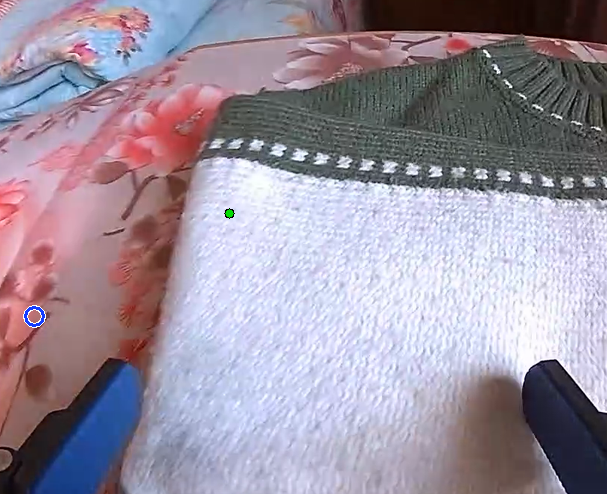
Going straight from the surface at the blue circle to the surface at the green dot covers eleven centimetres.
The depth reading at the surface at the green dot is sixteen centimetres.
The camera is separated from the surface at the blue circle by eighteen centimetres.
